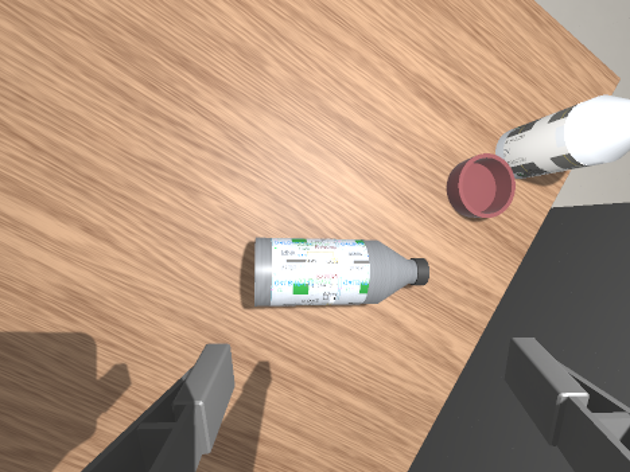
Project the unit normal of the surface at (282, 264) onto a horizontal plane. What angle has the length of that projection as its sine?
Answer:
19 deg
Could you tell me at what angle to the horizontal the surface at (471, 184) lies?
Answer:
0 deg
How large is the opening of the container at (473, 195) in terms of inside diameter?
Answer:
6.4 cm
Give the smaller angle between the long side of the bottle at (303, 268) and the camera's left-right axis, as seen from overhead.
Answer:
1 deg
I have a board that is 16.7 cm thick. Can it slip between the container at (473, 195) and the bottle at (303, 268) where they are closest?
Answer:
no
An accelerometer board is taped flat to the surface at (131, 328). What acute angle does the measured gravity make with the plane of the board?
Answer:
90 deg
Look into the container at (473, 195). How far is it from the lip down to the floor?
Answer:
2.7 cm
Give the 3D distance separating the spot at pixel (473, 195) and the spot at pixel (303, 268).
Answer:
23.8 cm
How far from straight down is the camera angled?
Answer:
9 deg
